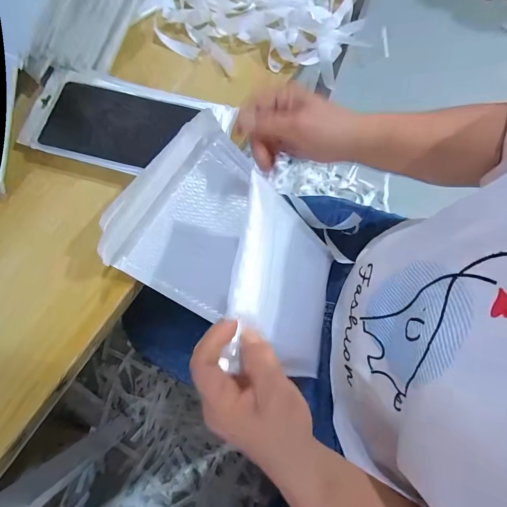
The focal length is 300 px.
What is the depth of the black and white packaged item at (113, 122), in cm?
39.5
